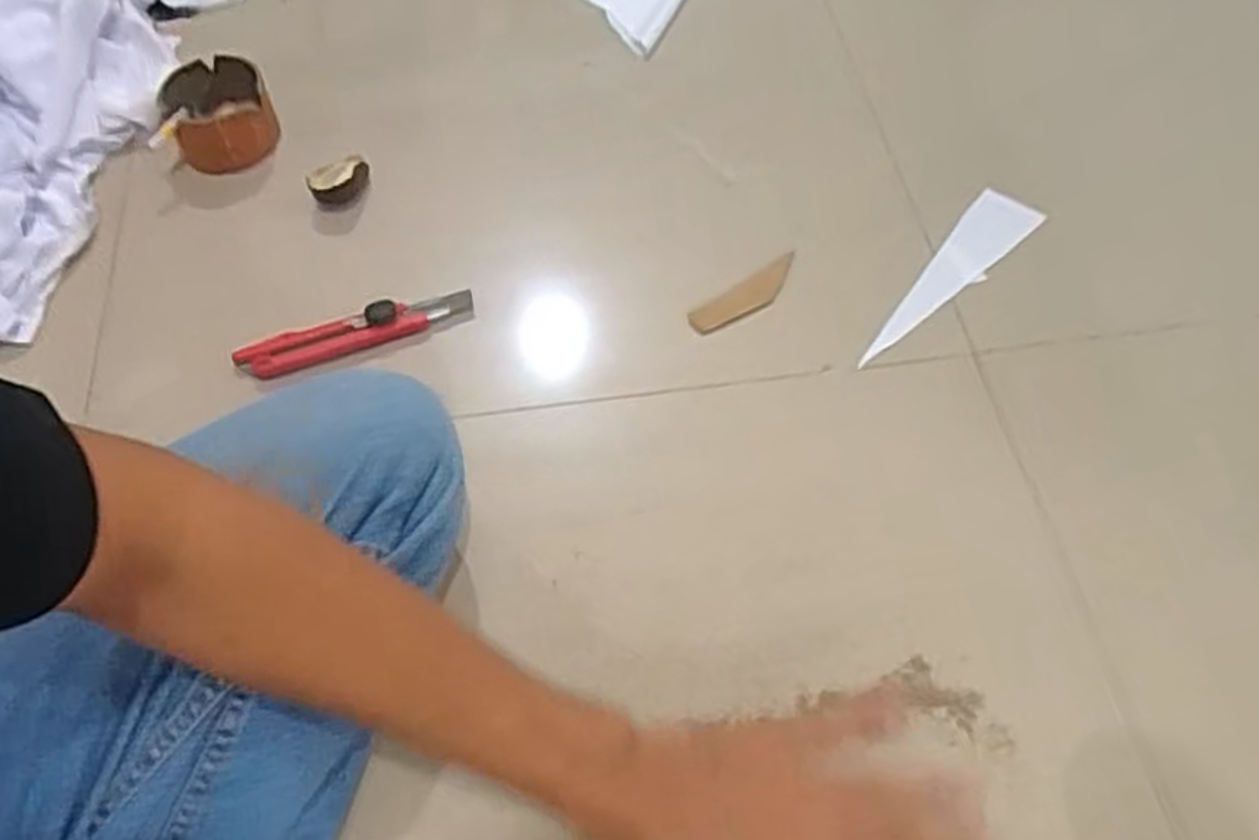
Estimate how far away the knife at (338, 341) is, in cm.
67.4
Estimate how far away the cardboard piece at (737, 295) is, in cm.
67.6
